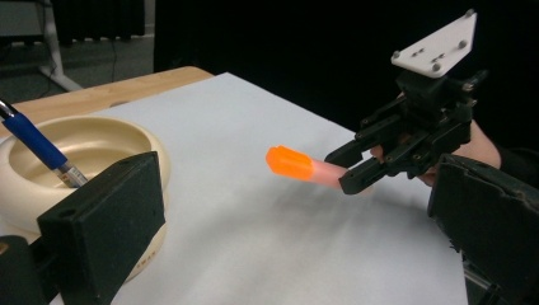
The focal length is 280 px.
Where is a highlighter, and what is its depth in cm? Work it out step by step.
Pixel: (303, 167)
Edge pixels: (300, 180), (308, 156)
Apparent span = sqrt((308 - 300)^2 + (180 - 156)^2) = 25 px
Physical span ≈ 2.2 cm
Depth = focal length * physical span / apparent span = 280 * 2.2 / 25 = 24.6 cm
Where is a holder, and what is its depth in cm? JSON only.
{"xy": [95, 153], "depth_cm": 22.7}
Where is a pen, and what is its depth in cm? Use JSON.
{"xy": [38, 145], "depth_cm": 17.3}
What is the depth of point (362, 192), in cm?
39.0
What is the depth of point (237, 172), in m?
0.357
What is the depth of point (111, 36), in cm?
214.6
